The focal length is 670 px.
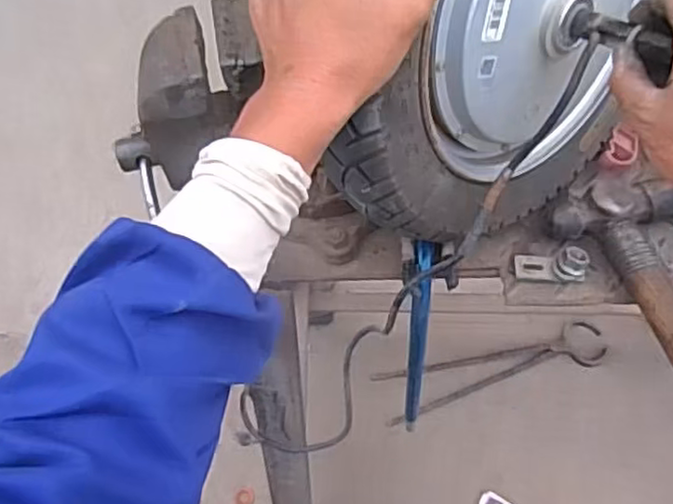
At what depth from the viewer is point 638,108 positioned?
422 mm

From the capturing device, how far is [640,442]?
1265 millimetres

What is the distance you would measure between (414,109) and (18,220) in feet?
4.472

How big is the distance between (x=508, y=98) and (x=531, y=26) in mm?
55

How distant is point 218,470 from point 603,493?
0.708 meters

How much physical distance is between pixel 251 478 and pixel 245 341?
3.313ft

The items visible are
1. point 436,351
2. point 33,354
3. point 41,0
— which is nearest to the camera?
point 33,354

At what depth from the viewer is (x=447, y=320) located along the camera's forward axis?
1386 mm

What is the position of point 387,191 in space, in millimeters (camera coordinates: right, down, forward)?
(37, -44, 476)

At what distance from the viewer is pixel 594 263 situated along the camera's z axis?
60.9cm

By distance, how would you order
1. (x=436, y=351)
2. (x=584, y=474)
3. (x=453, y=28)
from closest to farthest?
(x=453, y=28)
(x=584, y=474)
(x=436, y=351)

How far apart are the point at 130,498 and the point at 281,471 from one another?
671 millimetres

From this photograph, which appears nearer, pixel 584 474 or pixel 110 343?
pixel 110 343

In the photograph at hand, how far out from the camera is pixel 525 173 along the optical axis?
0.587 meters

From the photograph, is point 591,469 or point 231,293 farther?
point 591,469

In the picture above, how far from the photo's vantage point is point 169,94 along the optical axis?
0.536 metres

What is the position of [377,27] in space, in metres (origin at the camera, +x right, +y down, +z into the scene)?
(0.022, -0.121, 0.360)

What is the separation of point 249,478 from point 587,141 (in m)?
0.941

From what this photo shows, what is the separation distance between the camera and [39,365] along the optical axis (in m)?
0.298

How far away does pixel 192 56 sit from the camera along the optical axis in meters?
0.542

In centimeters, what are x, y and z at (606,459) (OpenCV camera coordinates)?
(50.6, 39.0, 125.8)

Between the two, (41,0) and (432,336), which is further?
(41,0)

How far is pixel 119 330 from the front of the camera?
308 millimetres
